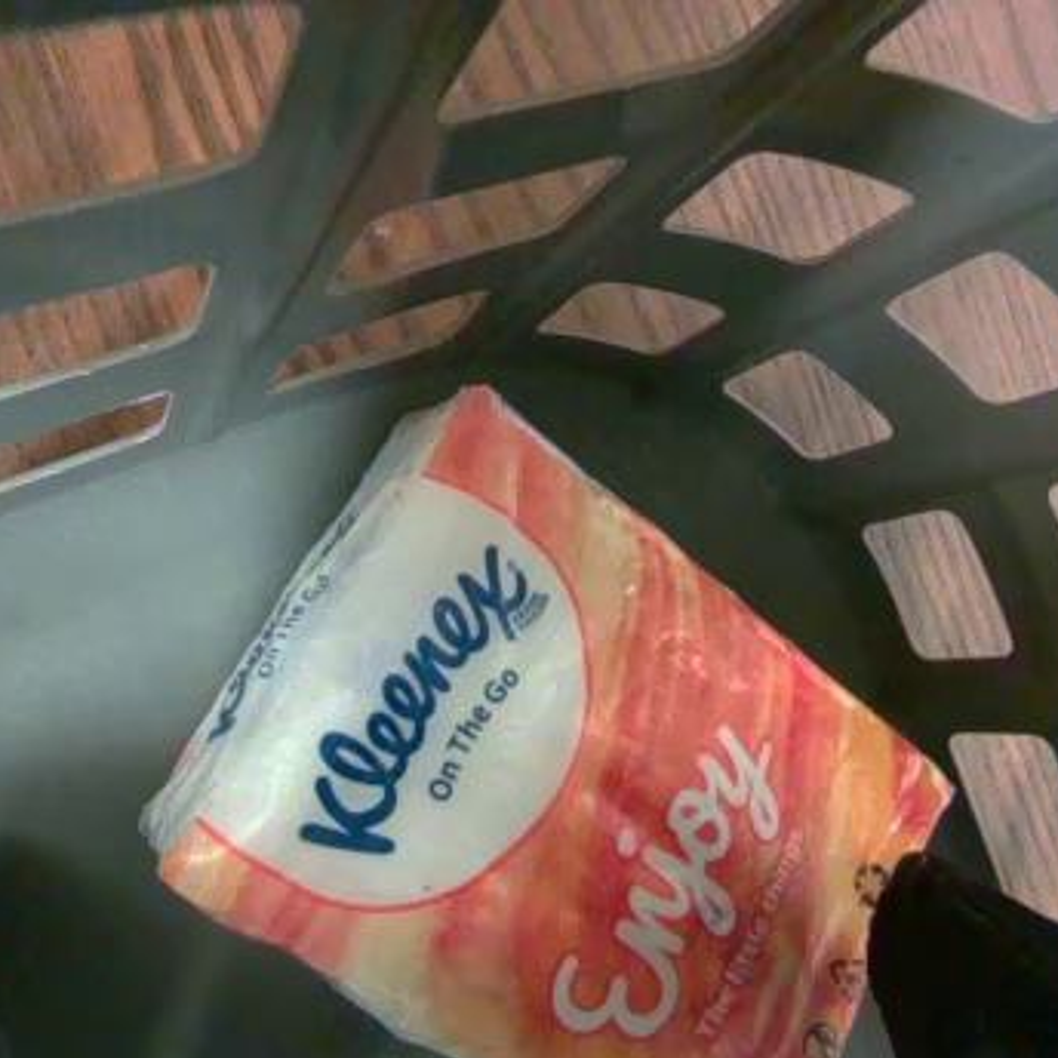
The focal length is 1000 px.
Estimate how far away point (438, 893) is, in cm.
8.5
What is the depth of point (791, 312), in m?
0.10
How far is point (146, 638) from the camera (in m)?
0.10
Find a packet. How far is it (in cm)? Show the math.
Position in the image: (536, 798)
Edges: (426, 1044), (719, 581)
Span in the image = sqrt((719 - 426)^2 + (1044 - 581)^2) = 548 px
True span ≈ 5.1 cm
Depth = focal length * true span / span in the image = 1000 * 5.1 / 548 = 9.3 cm
